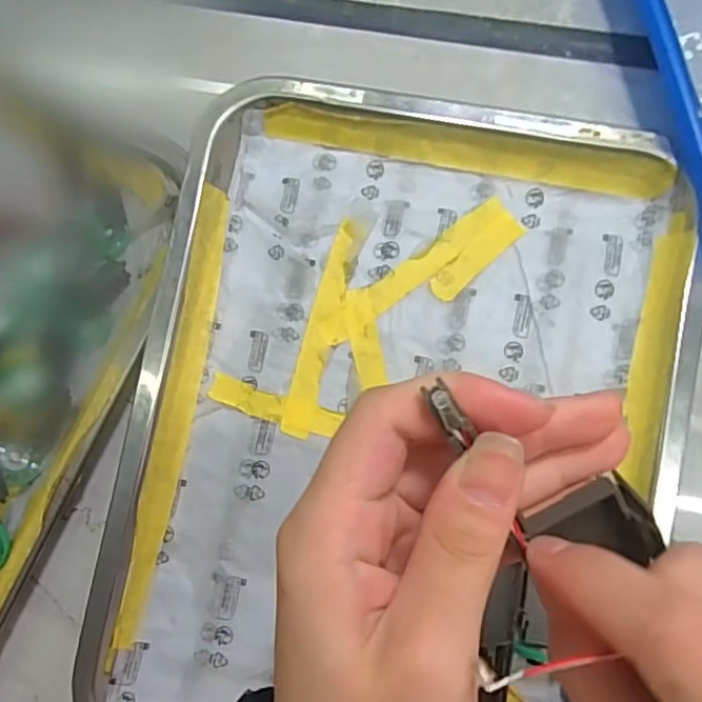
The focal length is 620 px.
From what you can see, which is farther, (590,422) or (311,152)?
(311,152)

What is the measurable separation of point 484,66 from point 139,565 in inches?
12.69

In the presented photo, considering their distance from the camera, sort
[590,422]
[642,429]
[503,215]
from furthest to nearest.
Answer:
[503,215]
[642,429]
[590,422]

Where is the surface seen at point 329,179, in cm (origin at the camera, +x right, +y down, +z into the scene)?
(-1.3, -9.1, 34.8)

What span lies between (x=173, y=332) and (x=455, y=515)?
0.21m

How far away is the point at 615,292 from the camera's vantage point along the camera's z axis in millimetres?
332

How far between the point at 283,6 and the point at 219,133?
98 mm

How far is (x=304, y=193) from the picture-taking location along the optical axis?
0.34 meters

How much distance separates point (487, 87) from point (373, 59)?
0.213 feet

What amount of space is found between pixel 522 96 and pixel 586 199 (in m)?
0.07

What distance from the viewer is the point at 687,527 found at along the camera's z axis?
0.31 metres

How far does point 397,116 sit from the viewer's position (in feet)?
1.09

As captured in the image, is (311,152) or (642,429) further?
(311,152)

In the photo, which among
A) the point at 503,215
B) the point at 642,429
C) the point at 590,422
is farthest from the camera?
the point at 503,215

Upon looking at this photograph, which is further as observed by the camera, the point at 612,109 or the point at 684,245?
the point at 612,109

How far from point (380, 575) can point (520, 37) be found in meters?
0.33

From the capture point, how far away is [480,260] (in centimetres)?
33.4

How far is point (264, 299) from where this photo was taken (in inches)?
13.09

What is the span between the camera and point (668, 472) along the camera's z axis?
0.969 feet

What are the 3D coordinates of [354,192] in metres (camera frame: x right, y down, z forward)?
(0.001, -0.084, 0.346)

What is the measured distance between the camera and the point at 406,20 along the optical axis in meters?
0.37

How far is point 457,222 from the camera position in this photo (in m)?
0.34

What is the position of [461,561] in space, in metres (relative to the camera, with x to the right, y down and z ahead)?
(0.025, 0.048, 0.137)
